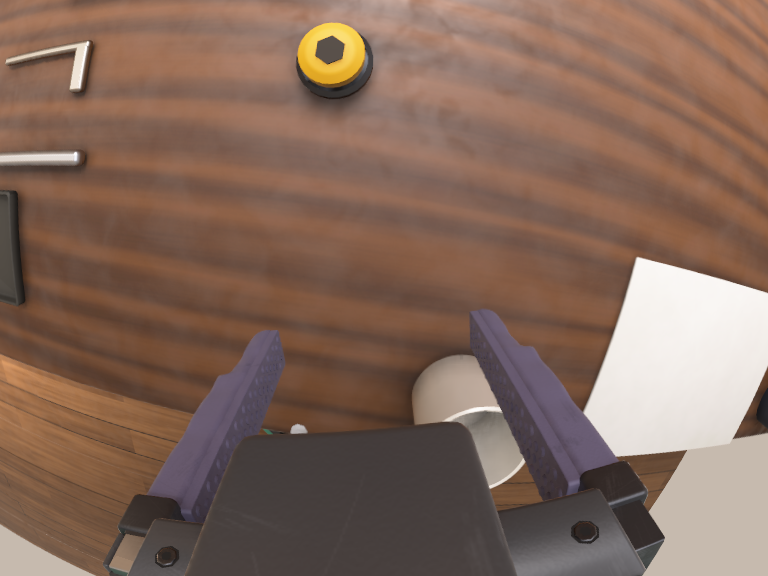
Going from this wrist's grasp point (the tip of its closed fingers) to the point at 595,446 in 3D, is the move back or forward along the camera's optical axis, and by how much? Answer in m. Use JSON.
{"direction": "back", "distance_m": 0.090}

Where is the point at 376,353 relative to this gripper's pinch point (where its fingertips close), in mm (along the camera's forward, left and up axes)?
(182, 3, -37)

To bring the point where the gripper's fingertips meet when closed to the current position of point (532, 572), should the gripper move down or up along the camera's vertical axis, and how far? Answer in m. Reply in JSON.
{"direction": "down", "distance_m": 0.019}

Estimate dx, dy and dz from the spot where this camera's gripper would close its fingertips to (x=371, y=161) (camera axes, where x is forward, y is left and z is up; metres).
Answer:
(0.133, 0.006, 0.121)

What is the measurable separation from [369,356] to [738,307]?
445 mm

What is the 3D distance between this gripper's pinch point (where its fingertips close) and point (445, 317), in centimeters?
18.3

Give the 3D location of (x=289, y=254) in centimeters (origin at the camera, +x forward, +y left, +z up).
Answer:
(32.1, 7.8, 2.8)

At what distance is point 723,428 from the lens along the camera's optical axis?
0.40 meters

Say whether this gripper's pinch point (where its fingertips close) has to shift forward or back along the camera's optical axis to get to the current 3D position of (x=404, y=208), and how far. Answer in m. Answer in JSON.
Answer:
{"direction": "forward", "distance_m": 0.144}

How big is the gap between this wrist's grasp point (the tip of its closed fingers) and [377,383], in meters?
0.20

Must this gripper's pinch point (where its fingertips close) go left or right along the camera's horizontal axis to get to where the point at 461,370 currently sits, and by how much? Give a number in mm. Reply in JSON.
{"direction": "right", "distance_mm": 68}

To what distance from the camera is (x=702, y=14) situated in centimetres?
24.8

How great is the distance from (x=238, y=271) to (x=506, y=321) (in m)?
0.24

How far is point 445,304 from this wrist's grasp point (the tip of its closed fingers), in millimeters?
179

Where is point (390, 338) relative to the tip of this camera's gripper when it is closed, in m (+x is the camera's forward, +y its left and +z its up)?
(0.178, -0.009, -0.023)

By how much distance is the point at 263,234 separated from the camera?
31.5cm

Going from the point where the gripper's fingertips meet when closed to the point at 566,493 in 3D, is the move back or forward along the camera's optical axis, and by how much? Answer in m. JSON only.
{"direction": "back", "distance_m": 0.097}

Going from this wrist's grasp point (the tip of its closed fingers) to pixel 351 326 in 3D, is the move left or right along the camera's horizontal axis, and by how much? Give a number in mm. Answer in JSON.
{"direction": "left", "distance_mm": 24}

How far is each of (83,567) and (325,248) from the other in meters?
3.09

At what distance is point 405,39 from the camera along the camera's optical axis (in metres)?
0.27
